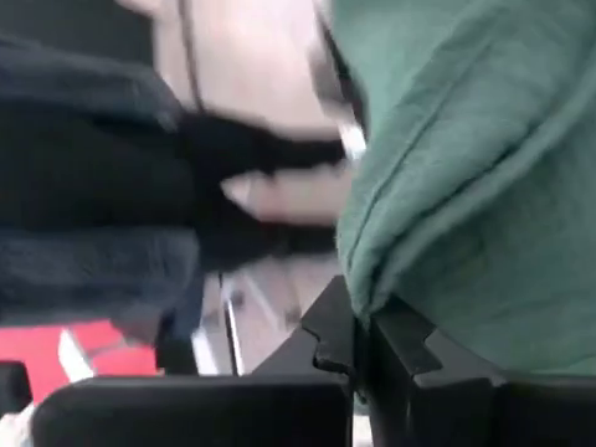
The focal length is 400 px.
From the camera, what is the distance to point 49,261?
0.579m

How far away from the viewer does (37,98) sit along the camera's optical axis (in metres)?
0.568

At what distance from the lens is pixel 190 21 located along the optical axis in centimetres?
233.4

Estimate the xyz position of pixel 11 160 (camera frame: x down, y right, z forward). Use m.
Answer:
(-0.082, -0.373, 0.537)

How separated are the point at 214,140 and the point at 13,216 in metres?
0.362

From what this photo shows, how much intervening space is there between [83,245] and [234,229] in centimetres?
30.7

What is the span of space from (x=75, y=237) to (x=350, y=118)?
0.470 m

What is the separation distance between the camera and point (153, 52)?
2.515 metres

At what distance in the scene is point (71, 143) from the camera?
58.7 cm

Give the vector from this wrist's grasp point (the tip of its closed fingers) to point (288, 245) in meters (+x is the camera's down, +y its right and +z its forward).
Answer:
(0.037, -0.038, 0.932)

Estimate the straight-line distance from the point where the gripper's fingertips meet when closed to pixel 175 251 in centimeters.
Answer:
64.7

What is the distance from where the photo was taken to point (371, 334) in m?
0.080

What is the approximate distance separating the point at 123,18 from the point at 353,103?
259.8 cm

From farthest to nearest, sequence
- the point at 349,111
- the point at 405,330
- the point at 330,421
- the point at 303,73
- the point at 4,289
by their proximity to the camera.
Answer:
the point at 303,73
the point at 4,289
the point at 349,111
the point at 405,330
the point at 330,421

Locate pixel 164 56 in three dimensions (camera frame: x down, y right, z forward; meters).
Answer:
(-1.051, -0.837, 2.561)

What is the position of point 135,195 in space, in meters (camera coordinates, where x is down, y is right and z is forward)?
(-0.044, -0.258, 0.653)

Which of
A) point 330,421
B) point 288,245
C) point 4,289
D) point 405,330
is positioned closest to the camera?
point 330,421

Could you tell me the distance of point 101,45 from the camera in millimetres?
2311

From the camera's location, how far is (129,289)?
67.6cm

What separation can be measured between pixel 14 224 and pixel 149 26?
237.3 cm

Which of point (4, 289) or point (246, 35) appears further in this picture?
point (246, 35)

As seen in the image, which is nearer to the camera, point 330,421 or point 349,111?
point 330,421

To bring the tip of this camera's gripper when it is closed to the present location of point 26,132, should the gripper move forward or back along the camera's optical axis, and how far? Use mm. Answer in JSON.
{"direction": "forward", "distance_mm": 444}

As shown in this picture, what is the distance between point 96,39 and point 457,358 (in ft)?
8.962

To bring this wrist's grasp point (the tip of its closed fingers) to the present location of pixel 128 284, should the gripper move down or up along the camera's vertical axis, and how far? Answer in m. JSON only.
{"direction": "down", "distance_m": 0.082}

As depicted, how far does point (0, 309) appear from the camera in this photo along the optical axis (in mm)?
559

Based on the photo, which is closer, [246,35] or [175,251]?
[175,251]
